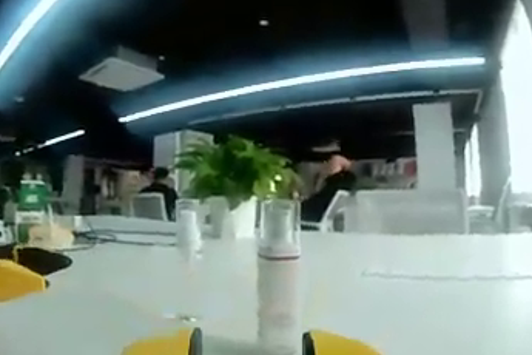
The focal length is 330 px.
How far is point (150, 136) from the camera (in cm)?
546.9
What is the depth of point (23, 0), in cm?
211.3
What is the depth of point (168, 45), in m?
3.384
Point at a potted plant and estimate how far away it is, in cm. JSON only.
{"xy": [235, 173], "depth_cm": 92.9}
